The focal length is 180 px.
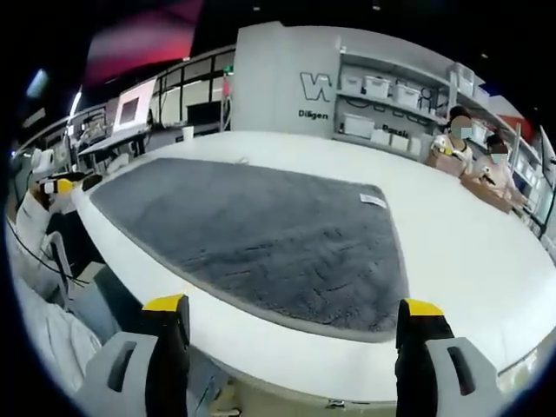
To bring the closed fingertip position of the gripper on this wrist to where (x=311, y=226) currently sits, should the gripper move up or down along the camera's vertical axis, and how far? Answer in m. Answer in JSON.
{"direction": "up", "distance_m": 0.042}

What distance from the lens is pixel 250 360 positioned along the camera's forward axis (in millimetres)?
98

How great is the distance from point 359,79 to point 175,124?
2.916 m

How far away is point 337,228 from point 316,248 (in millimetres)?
55

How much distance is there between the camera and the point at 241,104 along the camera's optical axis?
2.576m

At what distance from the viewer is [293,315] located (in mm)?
131

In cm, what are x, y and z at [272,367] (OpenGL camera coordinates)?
(-1.1, -10.4, -9.5)

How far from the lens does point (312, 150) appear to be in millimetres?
684

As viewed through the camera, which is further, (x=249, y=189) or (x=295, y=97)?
(x=295, y=97)

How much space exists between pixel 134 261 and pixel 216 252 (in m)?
0.111

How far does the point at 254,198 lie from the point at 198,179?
160mm

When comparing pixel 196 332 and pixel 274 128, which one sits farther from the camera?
pixel 274 128

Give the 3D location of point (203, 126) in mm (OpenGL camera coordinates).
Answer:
(-1331, 1430, -2450)

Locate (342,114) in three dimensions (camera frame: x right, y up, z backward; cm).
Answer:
(81.3, 151.0, -233.1)

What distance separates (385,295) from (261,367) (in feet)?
0.414

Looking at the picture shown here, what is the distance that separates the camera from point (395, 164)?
686mm

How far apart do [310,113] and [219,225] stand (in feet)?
9.132

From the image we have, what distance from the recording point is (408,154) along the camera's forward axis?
1923 mm

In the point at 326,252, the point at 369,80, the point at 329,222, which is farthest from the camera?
the point at 369,80

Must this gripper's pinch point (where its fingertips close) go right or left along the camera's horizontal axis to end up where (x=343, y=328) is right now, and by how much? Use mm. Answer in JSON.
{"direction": "right", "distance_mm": 33}

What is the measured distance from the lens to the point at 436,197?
40.7 cm

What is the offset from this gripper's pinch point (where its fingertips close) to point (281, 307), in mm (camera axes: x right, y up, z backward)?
(-17, -19, -10)

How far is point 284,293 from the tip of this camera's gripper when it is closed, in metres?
0.028

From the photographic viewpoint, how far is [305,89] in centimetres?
230.8

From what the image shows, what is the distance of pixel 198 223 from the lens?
227 millimetres

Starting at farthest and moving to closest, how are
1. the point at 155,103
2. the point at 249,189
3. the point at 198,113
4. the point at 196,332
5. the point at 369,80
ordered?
the point at 155,103
the point at 198,113
the point at 369,80
the point at 249,189
the point at 196,332
